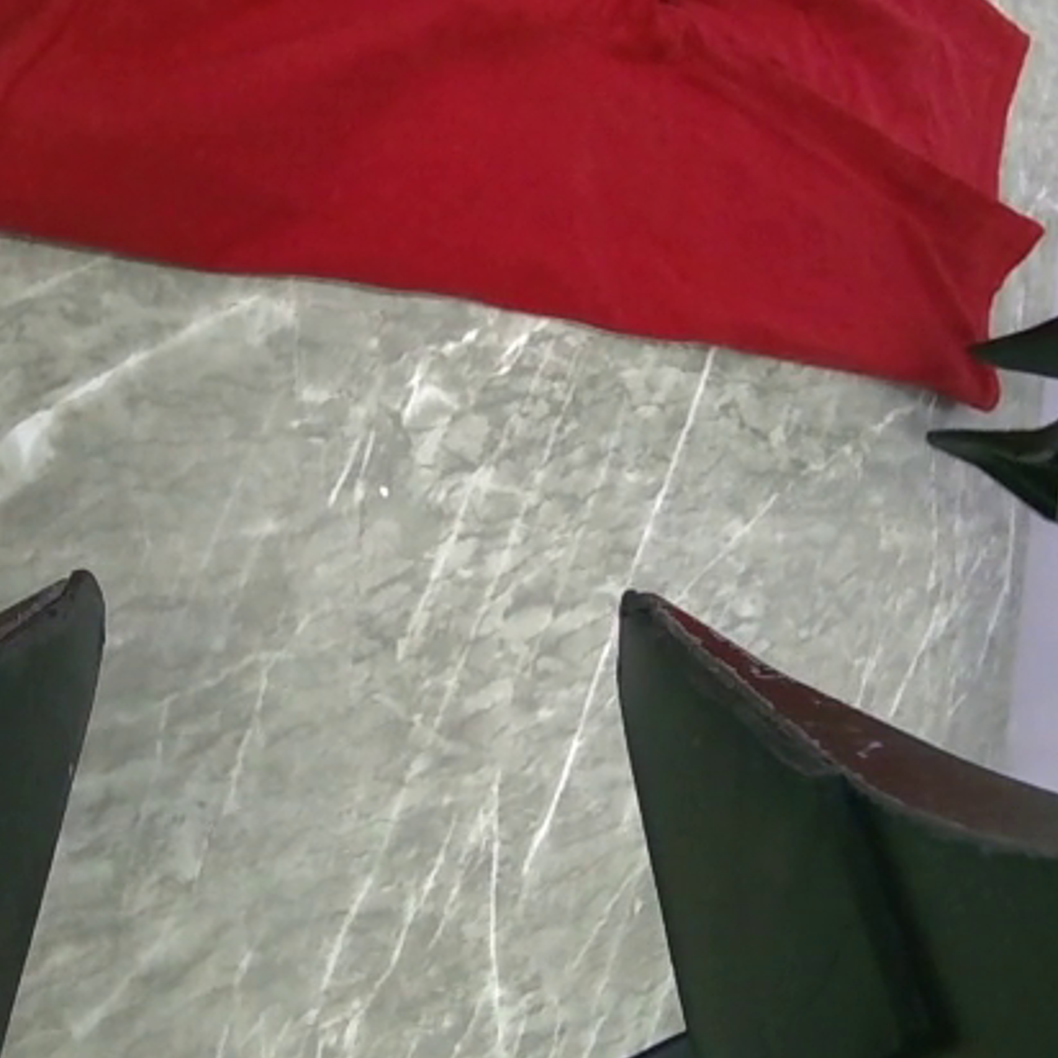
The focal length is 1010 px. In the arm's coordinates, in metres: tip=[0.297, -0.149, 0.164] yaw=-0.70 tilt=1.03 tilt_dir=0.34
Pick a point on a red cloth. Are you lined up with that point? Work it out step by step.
Red cloth: pixel (684, 104)
Where the gripper would land if lowered straight down: (8, 533)
Error right in the picture ≈ 0.270 m
Error up in the picture ≈ 0.167 m
Picture right, in the arm's axes = (cos(yaw), sin(yaw)) = (cos(-0.70), sin(-0.70)) = (0.765, -0.644)
Picture up, in the arm's axes = (-sin(yaw), cos(yaw)) = (0.644, 0.765)
Move = error right × picture right + error up × picture up = 0.270 × (0.765, -0.644) + 0.167 × (0.644, 0.765) = (0.314, -0.046) m
Target = tip + move = (0.297, -0.149) + (0.314, -0.046) = (0.611, -0.195) m
Length of the move = √(0.314² + (-0.046)²) = 0.317 m
Lined up (within 0.02 m)? 0.317 ≥ 0.02, so no
